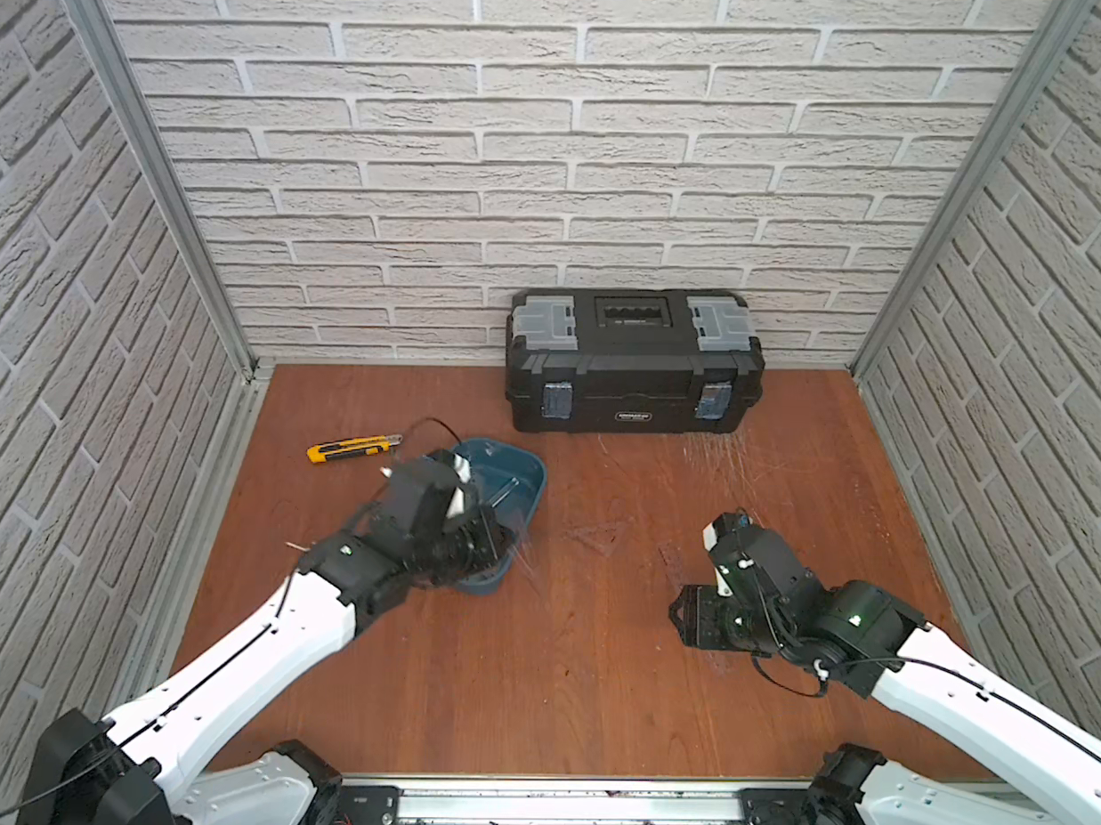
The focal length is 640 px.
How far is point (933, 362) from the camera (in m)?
1.06
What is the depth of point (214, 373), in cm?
116.7
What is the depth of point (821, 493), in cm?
105.7
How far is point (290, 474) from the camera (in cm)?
107.4
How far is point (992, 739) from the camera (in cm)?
46.1
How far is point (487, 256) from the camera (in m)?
1.09
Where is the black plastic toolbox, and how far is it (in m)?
(578, 360), 1.002 m
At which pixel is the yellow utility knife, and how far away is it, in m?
(369, 445), 1.093 m
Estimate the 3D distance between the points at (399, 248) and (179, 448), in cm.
48.2
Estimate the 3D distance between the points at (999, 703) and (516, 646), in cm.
56.3
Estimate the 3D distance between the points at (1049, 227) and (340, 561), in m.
0.95
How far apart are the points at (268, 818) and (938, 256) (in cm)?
118.6
